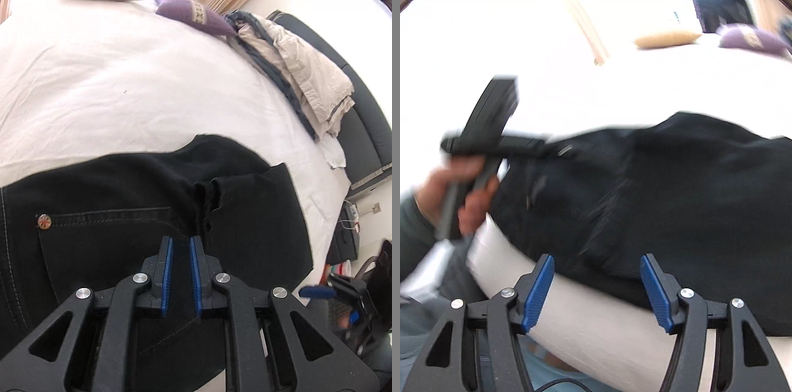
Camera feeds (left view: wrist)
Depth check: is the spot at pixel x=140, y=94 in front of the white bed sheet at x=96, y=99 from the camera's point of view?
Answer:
No.
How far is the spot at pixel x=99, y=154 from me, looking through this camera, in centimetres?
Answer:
Around 16.6 cm.
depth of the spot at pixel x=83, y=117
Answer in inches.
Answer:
Around 6.5 in.
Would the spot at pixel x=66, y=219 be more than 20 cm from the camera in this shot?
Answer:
No.
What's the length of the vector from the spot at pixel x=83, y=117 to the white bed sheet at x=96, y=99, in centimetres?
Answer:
Around 3.5 cm.
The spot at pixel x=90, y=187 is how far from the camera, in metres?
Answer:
Around 0.130 m.
